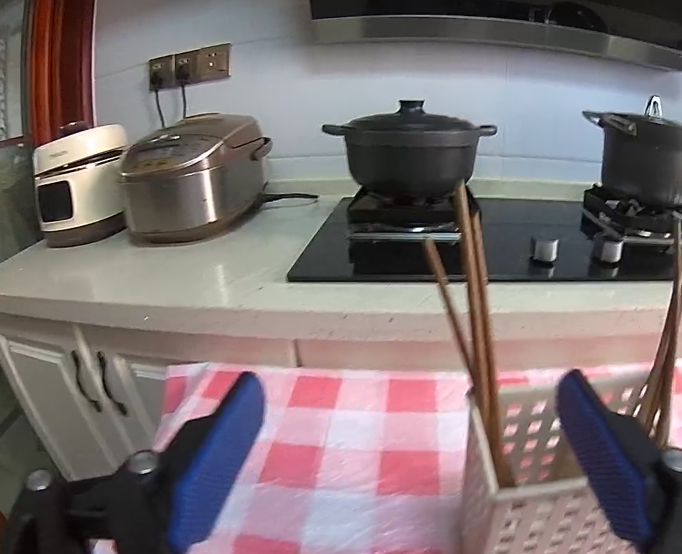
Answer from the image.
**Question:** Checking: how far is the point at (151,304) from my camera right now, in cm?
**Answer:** 50.7 cm

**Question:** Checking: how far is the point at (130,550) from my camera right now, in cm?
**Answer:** 5.7 cm

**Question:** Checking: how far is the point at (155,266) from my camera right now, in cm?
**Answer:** 63.3 cm

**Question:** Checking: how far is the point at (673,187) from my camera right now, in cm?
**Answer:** 53.9 cm

